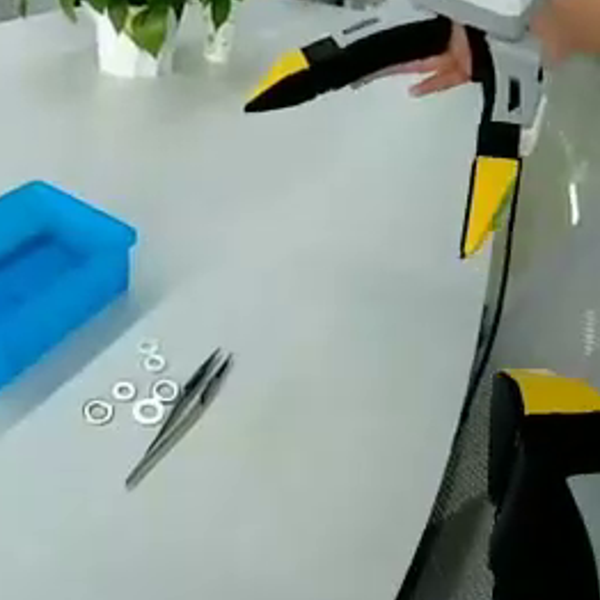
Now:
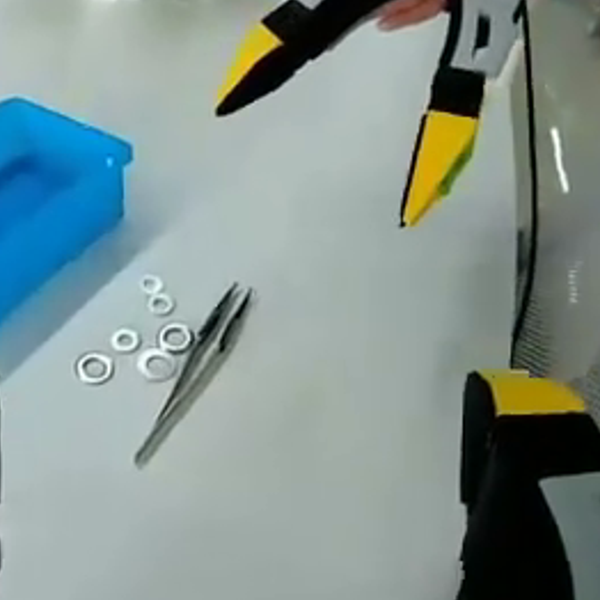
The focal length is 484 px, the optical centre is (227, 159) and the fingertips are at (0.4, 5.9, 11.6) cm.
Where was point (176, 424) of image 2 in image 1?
[162, 458]
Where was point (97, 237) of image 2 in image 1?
[105, 305]
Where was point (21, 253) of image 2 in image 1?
[42, 317]
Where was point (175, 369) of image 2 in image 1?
[163, 416]
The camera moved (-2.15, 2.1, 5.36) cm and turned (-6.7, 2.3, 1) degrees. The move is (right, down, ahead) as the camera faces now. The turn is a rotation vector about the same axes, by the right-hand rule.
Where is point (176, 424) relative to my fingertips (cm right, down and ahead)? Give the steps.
Match in image 1: (162, 458)
Lens distortion: too large to triangulate
Estimated depth ≈ 20.1 cm
Right of the camera ≈ -2.4 cm
Down from the camera ≈ 12.4 cm
From the fingertips = (right, down, depth) - fingertips = (-2.4, 12.4, 20.1) - (0.4, 5.9, 11.6) = (-2.8, 6.5, 8.5) cm
Would the fingertips close on that exact spot? no
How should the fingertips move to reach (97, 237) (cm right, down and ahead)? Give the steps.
Match in image 1: (105, 305)
Lens distortion: too large to triangulate
Estimated depth ≈ 29.6 cm
Right of the camera ≈ -8.2 cm
Down from the camera ≈ 4.9 cm
From the fingertips = (right, down, depth) - fingertips = (-8.2, 4.9, 29.6) - (0.4, 5.9, 11.6) = (-8.6, -1.0, 18.0) cm
Would the fingertips close on that exact spot? no
